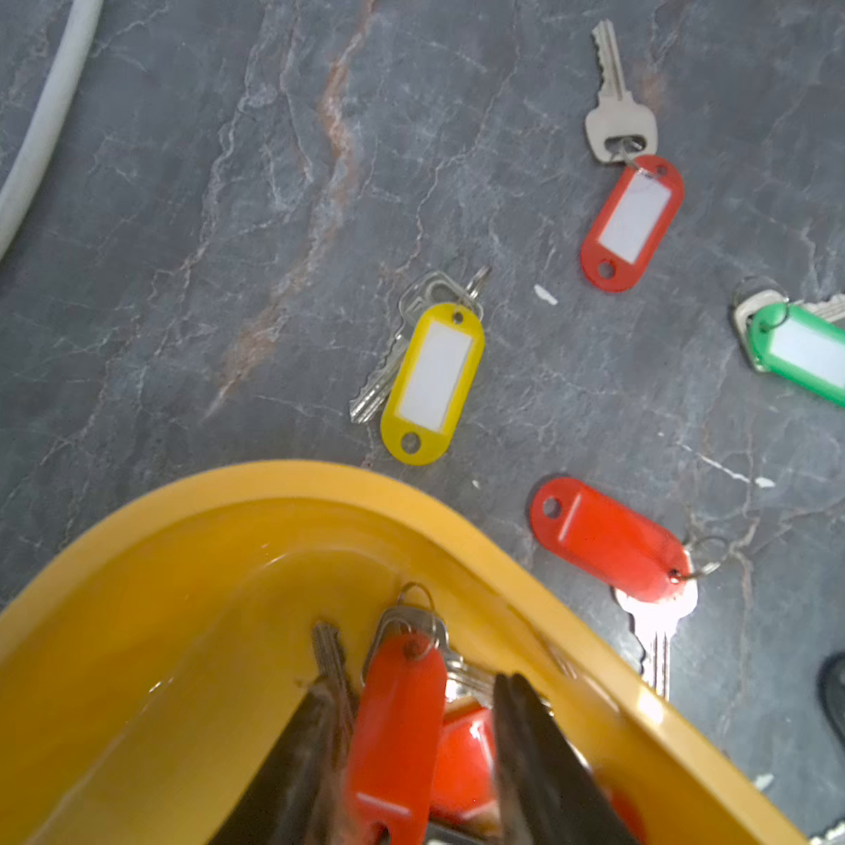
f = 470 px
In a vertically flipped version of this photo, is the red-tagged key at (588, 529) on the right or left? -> Right.
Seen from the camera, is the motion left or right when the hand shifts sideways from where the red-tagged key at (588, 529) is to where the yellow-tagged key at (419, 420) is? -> Left.
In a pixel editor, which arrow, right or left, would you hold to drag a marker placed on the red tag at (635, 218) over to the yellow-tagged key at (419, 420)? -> Left.
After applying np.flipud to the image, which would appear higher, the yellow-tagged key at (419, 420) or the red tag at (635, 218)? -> The yellow-tagged key.
